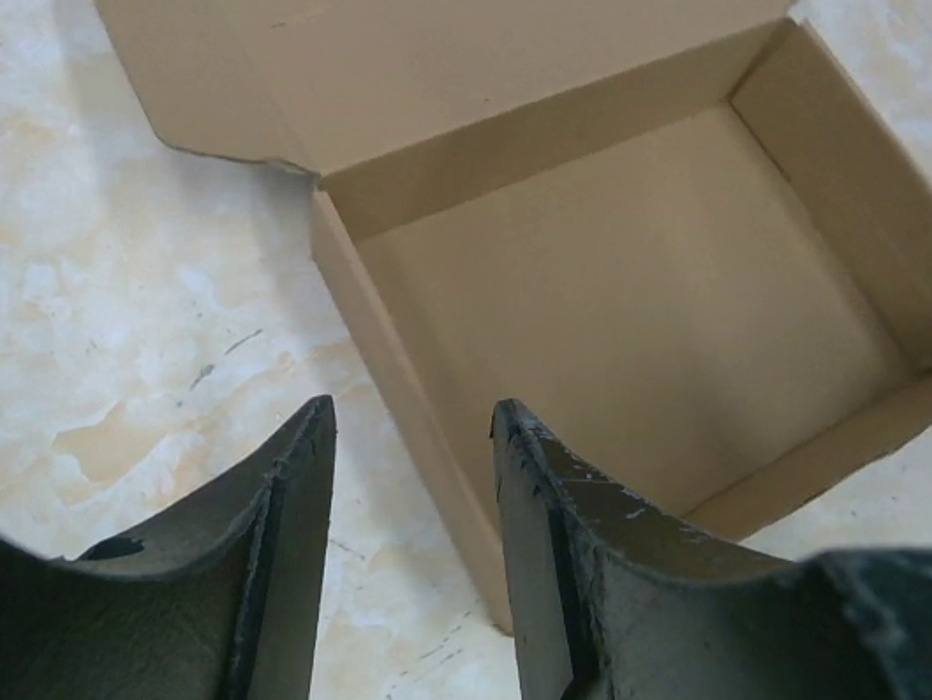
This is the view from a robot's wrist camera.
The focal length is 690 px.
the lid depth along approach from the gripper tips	20.4 cm
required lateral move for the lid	left
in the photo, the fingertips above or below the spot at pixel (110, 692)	above
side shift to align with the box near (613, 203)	right by 9.8 cm
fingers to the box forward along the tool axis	19.8 cm
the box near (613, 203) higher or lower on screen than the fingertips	higher
